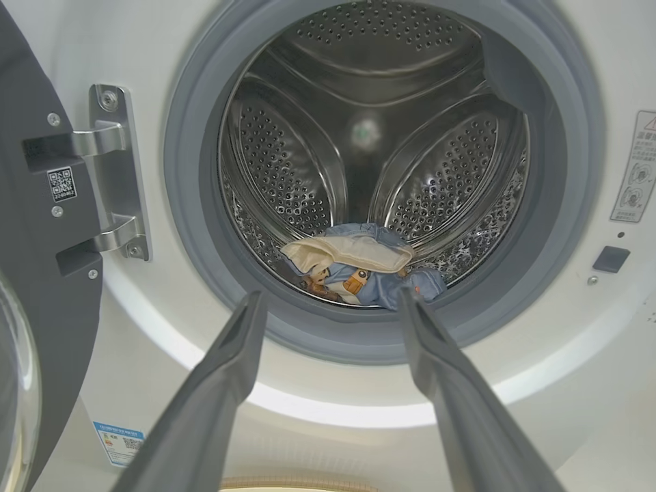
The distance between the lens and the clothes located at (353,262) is 32.3 cm.
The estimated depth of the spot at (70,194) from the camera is 19.0 cm.
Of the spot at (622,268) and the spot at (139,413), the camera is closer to the spot at (622,268).
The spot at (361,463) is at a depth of 35.6 cm.
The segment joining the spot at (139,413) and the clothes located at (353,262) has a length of 27.4 cm.
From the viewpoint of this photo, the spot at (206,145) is 22.1 cm away.
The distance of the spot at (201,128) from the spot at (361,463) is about 36.0 cm.
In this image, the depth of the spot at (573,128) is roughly 19.4 cm.
